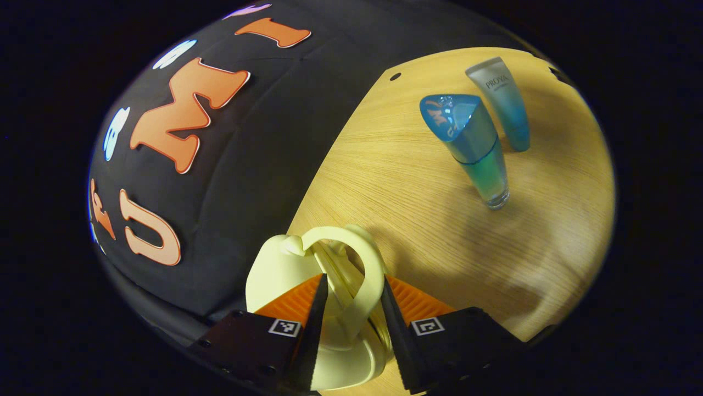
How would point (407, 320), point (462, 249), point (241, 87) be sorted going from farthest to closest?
point (241, 87), point (462, 249), point (407, 320)

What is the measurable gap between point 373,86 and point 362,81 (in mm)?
59

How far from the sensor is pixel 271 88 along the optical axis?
426 millimetres

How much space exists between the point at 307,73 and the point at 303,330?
736 mm

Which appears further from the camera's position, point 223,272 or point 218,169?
point 223,272

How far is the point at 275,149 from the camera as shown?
534 mm

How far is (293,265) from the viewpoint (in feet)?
0.630

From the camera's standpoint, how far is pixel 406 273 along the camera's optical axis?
0.229 metres

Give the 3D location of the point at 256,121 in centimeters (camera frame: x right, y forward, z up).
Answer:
(-30.1, 45.4, 29.4)

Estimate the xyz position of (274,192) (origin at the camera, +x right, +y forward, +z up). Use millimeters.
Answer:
(-275, 594, 39)

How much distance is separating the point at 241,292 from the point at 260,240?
376 millimetres

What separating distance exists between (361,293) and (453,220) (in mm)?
169

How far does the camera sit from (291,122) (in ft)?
1.718

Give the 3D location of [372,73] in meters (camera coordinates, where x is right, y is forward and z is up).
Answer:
(0.100, 0.586, 0.653)

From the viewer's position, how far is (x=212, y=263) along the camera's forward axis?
0.527 meters

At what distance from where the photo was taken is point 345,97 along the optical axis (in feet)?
1.923

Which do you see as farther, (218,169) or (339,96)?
(339,96)

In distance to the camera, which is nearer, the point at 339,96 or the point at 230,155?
the point at 230,155

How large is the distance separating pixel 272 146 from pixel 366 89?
478mm

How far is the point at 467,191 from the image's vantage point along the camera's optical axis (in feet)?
0.678

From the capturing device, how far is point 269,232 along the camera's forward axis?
642mm

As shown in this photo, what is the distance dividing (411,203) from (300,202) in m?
0.493

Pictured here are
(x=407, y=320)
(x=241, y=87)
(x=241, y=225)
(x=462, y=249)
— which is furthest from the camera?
(x=241, y=225)
